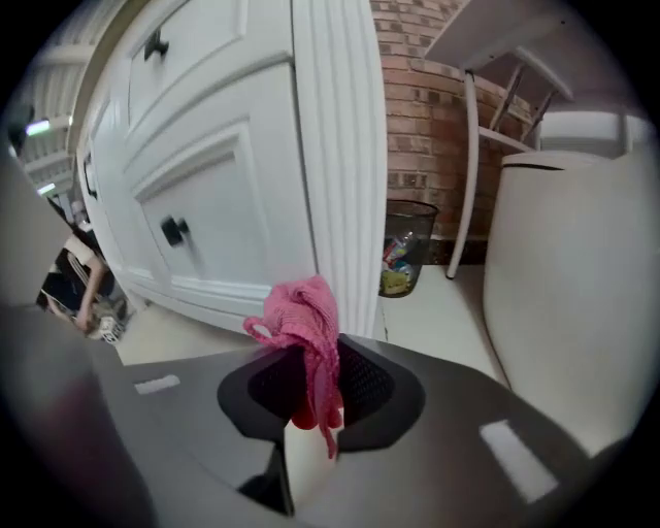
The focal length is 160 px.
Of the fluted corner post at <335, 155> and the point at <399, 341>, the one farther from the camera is the point at <399, 341>.
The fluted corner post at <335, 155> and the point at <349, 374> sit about 14.2cm from each other.
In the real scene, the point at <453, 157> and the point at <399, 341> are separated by 65.4cm, point to point.
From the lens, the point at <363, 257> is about 11.5cm away.
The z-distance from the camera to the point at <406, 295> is 52.6cm.
